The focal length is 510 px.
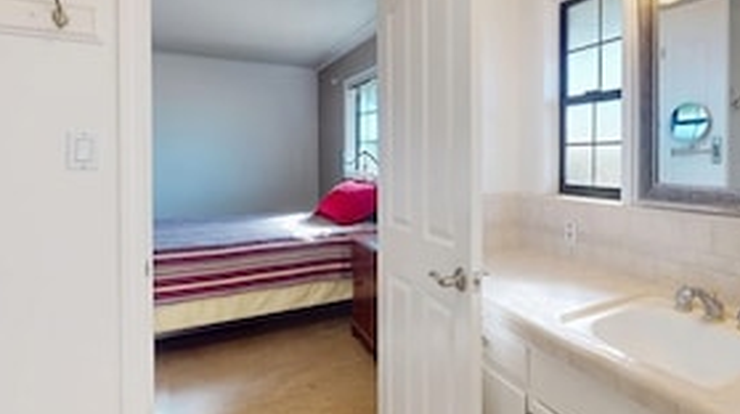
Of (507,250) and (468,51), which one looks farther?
(507,250)

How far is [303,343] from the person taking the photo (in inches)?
145

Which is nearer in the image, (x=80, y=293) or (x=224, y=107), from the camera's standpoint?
(x=80, y=293)

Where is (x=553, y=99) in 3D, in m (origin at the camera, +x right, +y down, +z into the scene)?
(0.87, -0.50, 2.17)

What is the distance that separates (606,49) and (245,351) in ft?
9.28

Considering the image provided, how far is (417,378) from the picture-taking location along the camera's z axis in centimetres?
176

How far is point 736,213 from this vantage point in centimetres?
127

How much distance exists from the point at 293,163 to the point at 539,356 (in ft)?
20.3

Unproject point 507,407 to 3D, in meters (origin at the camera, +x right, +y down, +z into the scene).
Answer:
(0.42, 0.56, 1.44)

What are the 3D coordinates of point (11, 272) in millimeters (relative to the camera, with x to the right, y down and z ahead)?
(-860, 151, 1817)

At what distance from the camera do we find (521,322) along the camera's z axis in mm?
1341

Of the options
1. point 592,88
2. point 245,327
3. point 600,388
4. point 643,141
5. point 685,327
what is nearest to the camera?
point 600,388

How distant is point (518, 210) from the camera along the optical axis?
7.78ft

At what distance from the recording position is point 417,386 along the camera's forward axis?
1.76m

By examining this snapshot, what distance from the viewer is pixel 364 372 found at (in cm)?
312

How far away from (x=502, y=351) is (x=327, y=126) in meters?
5.63

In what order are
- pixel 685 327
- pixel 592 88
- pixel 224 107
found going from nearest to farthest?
pixel 685 327 → pixel 592 88 → pixel 224 107

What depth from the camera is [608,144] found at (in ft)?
6.27

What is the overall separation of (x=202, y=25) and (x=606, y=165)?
440cm

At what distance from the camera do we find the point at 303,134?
23.8ft

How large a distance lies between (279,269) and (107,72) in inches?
80.7

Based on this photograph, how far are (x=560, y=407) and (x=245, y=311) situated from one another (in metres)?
2.68

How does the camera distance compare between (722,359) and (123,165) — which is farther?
(123,165)
